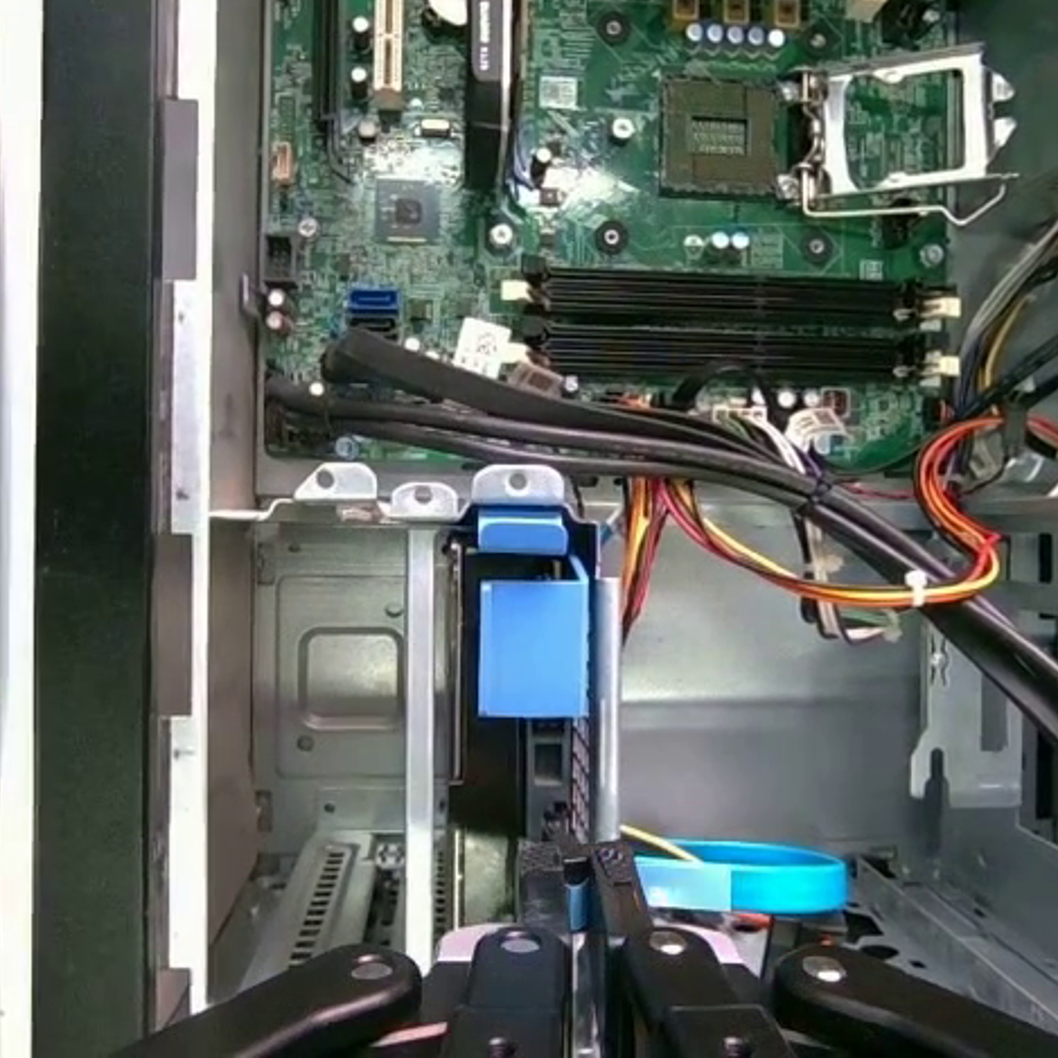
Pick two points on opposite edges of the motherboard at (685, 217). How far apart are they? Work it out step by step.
True span ≈ 24.3 cm
Edges: (265, 214), (944, 220)
Apparent span = √((944 - 265)² + (220 - 214)²) = 679 px
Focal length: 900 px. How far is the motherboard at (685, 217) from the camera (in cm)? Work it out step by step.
Distance from the camera = focal length · true span / apparent span = 900 · 24.3 / 679 = 32.2 cm
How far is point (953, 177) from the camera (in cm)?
30.5
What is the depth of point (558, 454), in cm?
24.3
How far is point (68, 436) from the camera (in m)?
0.147
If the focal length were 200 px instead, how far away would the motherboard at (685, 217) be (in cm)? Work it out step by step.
Distance from the camera = focal length · true span / apparent span = 200 · 24.3 / 679 = 7.2 cm
